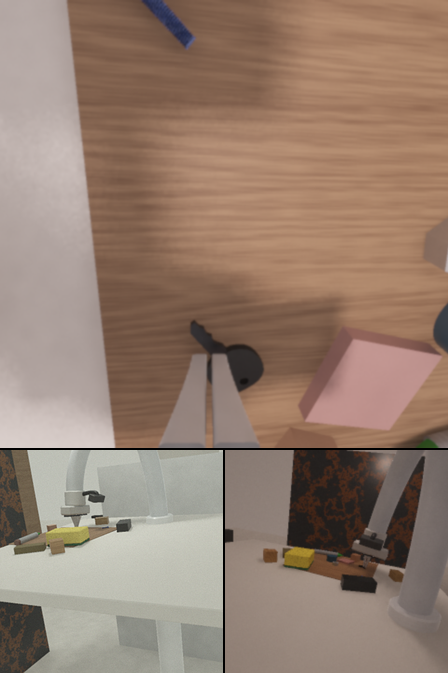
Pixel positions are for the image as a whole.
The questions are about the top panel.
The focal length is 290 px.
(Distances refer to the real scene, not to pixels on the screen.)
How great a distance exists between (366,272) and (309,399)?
2.54 inches

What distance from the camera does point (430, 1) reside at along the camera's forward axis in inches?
3.30

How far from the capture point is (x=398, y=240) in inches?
4.41

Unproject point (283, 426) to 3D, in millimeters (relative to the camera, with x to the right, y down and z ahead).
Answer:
(29, 98, 141)

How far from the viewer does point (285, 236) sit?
0.103m

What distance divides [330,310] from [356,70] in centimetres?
8.7

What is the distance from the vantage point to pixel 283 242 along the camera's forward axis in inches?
4.09

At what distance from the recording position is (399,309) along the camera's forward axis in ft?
0.411

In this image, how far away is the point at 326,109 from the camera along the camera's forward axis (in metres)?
0.090

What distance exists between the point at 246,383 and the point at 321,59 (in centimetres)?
12.3

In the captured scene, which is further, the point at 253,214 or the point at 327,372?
the point at 327,372

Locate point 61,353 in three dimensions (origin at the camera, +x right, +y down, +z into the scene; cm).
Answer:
(-6.2, 4.9, 10.8)

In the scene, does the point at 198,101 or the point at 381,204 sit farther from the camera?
the point at 381,204

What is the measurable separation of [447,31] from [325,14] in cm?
3.9

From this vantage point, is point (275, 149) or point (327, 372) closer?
point (275, 149)

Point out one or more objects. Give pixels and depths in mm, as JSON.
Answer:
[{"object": "key", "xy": [236, 355], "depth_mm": 116}, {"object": "bolt", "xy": [170, 21], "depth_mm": 71}, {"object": "tile", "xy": [366, 379], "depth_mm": 126}]

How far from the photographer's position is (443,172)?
0.343 ft

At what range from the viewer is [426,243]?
0.372 feet
